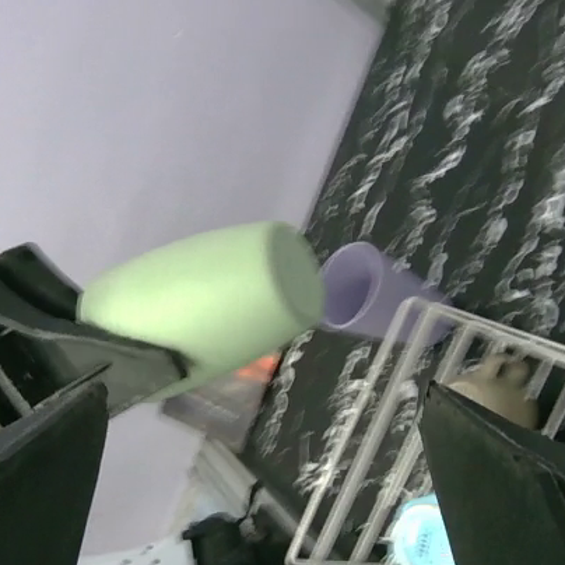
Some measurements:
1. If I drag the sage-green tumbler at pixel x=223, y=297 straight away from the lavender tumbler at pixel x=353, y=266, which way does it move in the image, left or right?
left
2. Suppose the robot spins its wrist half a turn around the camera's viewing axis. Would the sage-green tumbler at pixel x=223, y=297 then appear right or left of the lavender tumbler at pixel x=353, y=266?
right
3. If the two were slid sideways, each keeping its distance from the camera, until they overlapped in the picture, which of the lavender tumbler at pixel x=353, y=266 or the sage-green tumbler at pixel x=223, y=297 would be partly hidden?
the lavender tumbler
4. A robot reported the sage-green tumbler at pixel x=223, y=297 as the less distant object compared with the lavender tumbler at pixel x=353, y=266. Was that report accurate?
yes
